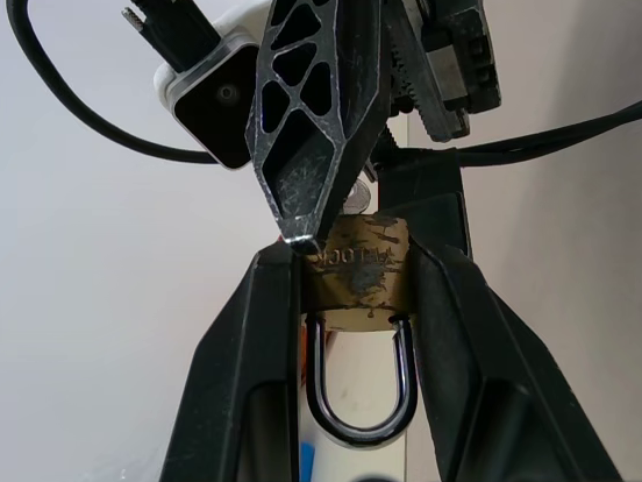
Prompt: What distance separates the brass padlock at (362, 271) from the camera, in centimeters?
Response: 8.8 centimetres.

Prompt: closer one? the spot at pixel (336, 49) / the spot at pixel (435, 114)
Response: The spot at pixel (336, 49).

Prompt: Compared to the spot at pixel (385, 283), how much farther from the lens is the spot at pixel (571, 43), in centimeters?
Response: 20.8 centimetres.

